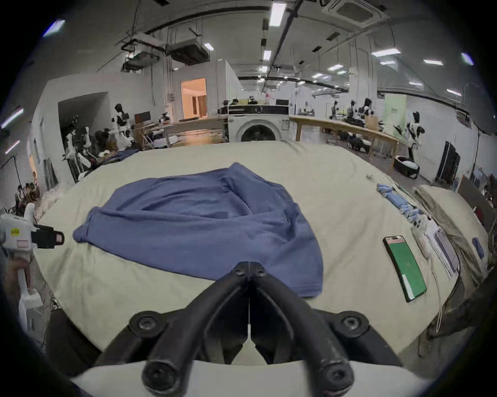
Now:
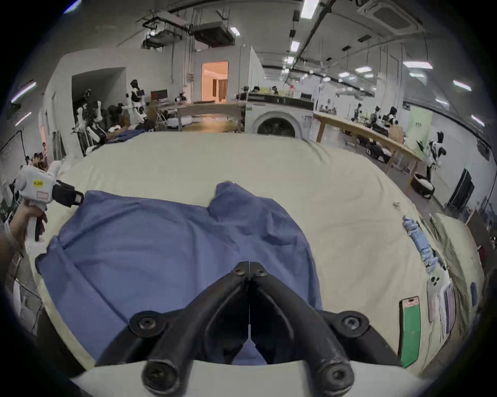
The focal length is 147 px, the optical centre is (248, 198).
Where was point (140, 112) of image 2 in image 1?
[127, 135]
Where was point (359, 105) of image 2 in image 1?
[336, 102]
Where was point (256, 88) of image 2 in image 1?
[235, 100]
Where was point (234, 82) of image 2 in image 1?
[213, 98]
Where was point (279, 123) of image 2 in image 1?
[260, 130]
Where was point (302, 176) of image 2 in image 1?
[282, 166]
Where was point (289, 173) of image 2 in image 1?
[271, 165]
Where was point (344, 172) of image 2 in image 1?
[319, 159]
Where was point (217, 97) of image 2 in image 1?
[198, 114]
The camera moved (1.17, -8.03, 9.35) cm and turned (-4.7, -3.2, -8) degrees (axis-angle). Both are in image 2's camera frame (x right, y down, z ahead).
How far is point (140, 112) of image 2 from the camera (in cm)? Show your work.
Same point in image 1: (127, 135)
Lens distortion: too large to triangulate
Depth by eye ≈ 256.5 cm
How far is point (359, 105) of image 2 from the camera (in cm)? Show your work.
Same point in image 1: (336, 102)
Lens distortion: too large to triangulate
Depth by eye ≈ 397.9 cm
